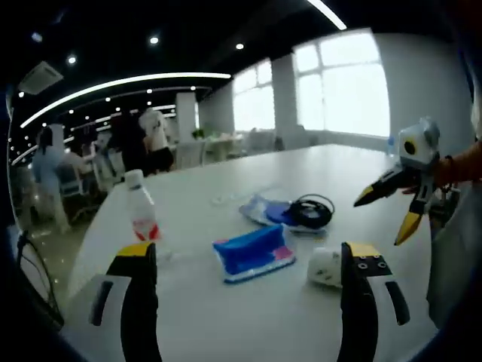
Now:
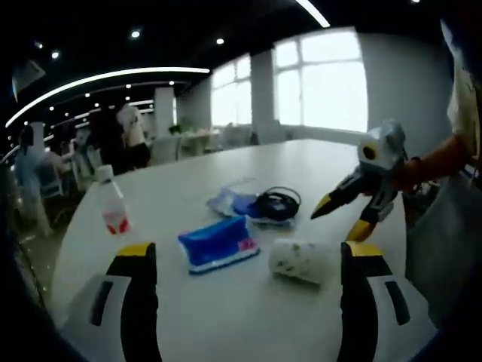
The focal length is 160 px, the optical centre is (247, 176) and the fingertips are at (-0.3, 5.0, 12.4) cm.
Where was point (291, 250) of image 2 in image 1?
[331, 259]
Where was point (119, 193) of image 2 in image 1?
[150, 200]
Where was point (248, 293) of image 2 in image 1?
[285, 302]
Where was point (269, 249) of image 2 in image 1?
[308, 257]
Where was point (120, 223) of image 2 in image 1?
[151, 230]
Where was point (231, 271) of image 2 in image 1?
[268, 279]
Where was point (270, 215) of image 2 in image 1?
[305, 223]
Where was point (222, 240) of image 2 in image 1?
[259, 249]
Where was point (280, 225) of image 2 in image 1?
[315, 233]
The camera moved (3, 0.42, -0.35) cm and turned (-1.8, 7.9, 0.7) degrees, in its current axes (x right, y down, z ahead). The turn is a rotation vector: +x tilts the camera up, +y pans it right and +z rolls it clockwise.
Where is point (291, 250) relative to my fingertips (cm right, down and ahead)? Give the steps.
Same point in image 1: (331, 259)
Lens distortion: too large to triangulate
Depth by eye ≈ 19.1 cm
Right of the camera ≈ 6.0 cm
Down from the camera ≈ 9.9 cm
Offset = (right, down, depth) − fingertips = (6.0, 9.9, 19.1) − (-0.3, 5.0, 12.4) = (6.3, 4.9, 6.7) cm
Between the fingers? no
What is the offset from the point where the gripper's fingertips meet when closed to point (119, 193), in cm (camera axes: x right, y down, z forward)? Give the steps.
Same point in image 1: (150, 200)
Lens distortion: too large to triangulate
Depth by eye ≈ 20.3 cm
Right of the camera ≈ -21.4 cm
Down from the camera ≈ 2.8 cm
Offset = (right, down, depth) − fingertips = (-21.4, 2.8, 20.3) − (-0.3, 5.0, 12.4) = (-21.1, -2.2, 7.9) cm
Between the fingers? no
